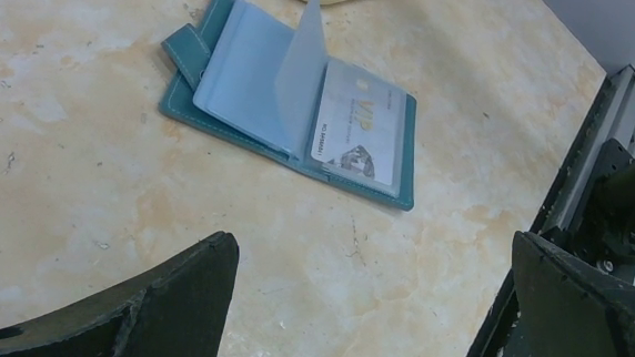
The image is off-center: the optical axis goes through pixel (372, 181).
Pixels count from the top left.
How far is the white credit card from the closed-fingertip point along each camera axis (x right, y down, z forward)? Report x, y, z in millimetres, measured from the fingertips.
-10, -48, 155

